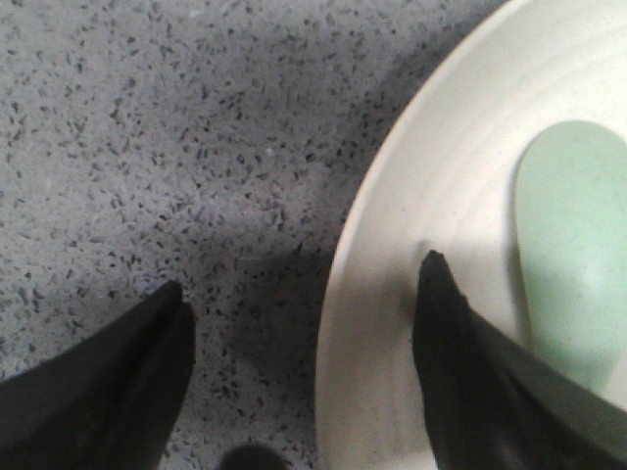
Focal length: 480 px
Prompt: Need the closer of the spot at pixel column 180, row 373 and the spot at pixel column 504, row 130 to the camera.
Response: the spot at pixel column 180, row 373

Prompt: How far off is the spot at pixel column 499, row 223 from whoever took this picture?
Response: approx. 13.5 cm

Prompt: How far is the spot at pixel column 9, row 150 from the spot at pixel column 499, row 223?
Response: approx. 14.1 cm

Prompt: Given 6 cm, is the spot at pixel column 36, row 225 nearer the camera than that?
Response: no

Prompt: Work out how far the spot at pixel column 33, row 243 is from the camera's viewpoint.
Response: approx. 13.9 cm

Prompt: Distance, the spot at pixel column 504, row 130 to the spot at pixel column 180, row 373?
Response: approx. 10.3 cm

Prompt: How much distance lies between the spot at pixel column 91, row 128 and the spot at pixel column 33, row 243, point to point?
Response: approx. 3.7 cm

